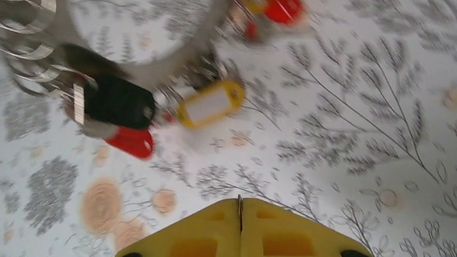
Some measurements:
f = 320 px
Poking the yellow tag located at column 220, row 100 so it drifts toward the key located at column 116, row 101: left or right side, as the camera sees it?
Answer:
right
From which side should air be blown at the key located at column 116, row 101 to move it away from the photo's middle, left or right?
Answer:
right
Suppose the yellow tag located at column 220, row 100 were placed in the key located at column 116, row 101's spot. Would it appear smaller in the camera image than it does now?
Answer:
no
